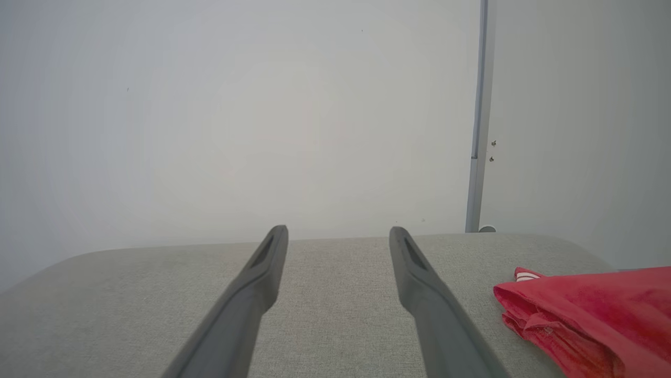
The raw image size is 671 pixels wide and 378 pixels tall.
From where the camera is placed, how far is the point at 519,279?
0.30 meters

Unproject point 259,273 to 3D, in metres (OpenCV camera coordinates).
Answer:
(-0.024, 0.021, 0.083)

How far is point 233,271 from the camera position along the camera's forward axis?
0.42 m

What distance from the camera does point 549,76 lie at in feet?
1.80

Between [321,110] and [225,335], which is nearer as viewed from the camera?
[225,335]

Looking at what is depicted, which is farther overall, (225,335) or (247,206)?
(247,206)

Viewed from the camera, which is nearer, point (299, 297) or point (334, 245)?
point (299, 297)

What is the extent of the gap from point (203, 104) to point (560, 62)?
2.591ft

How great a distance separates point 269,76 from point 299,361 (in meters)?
0.54

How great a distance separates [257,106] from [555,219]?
0.79m

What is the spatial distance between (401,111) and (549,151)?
0.37 m

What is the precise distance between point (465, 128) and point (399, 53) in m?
0.21

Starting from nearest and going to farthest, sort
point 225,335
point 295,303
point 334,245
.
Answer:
point 225,335 < point 295,303 < point 334,245

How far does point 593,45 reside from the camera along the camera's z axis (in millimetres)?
520

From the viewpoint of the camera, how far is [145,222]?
0.71m

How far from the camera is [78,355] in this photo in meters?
0.29

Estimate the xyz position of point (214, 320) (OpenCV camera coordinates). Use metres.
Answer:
(-0.031, 0.029, 0.066)

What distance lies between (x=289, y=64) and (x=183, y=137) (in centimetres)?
30.9

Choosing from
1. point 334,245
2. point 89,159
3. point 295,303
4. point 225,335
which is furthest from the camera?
point 89,159

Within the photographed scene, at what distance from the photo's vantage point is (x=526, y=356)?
0.23 m

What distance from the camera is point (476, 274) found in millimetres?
345

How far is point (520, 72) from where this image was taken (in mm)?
549

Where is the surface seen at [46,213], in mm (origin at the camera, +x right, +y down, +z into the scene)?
(-855, 19, 731)
